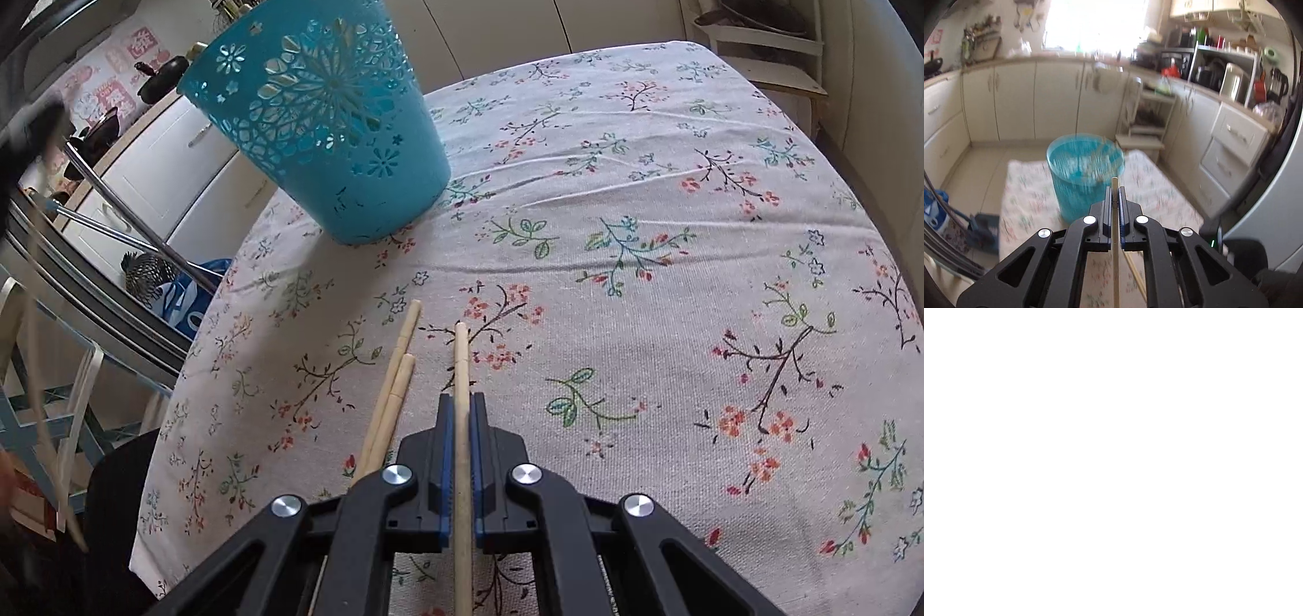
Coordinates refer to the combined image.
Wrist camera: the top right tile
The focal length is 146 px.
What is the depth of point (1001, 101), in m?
0.880
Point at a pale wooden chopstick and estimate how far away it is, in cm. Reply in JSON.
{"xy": [1115, 237], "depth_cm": 10.8}
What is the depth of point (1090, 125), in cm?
126.2
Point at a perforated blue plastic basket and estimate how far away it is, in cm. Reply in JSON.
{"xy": [1085, 170], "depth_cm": 32.5}
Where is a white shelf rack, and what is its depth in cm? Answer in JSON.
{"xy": [1147, 130], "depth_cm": 114.1}
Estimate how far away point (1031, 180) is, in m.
0.359
